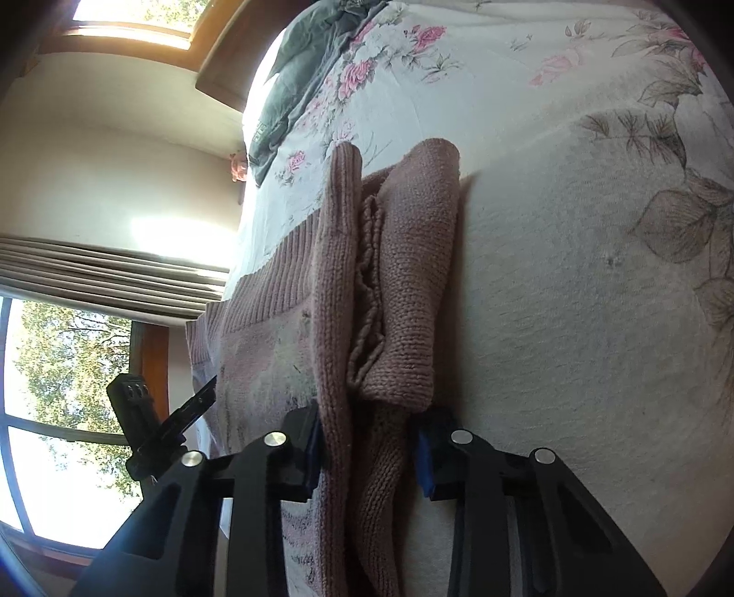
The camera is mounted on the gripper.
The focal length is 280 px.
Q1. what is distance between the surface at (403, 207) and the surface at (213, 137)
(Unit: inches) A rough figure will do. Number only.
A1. 82

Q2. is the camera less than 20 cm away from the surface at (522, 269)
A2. Yes

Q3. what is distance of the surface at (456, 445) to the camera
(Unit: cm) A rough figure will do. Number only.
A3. 7

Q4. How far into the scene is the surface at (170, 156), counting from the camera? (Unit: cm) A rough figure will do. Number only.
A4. 134

